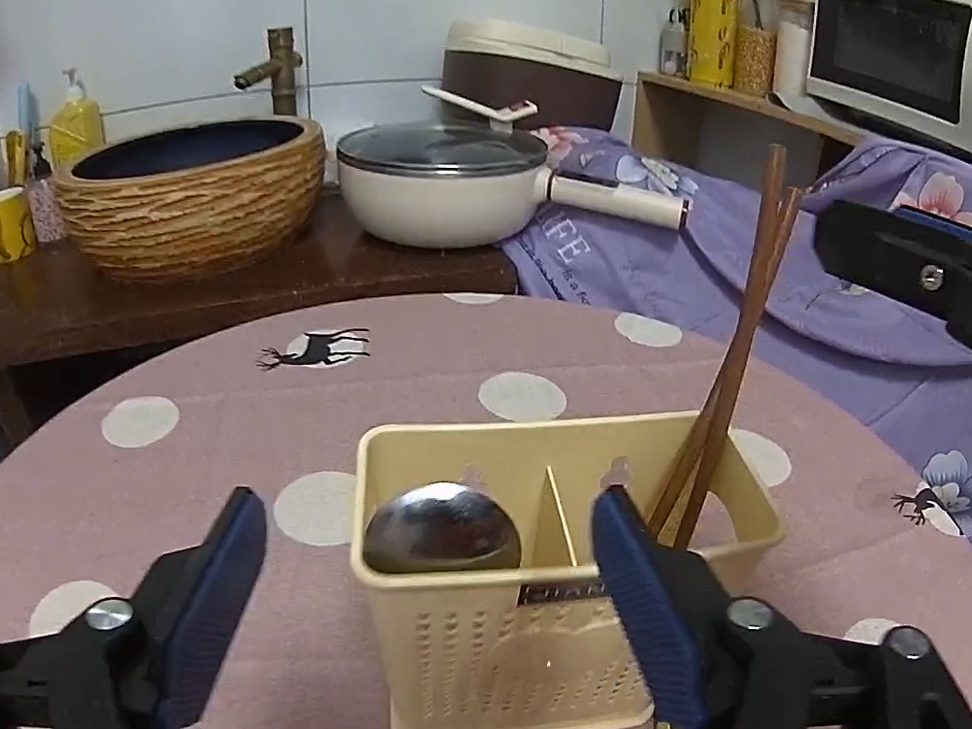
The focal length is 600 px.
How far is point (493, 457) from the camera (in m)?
0.224
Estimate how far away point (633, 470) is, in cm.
23.0
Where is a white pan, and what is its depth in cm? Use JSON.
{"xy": [442, 193], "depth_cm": 68.0}
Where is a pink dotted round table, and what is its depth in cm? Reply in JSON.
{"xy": [195, 489], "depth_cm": 39.4}
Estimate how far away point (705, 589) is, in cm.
8.4
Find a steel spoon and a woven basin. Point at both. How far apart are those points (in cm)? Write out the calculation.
Steel spoon: at (442, 543), depth ~ 16.5 cm
Woven basin: at (195, 208), depth ~ 61.9 cm
Difference in the image plane ~ 33.1 cm
Depth difference = 61.9 - 16.5 = 45.4 cm
Straight-line distance = sqrt(difference in the image plane**2 + depth difference**2) = sqrt(33.1**2 + 45.4**2) = 56.2 cm
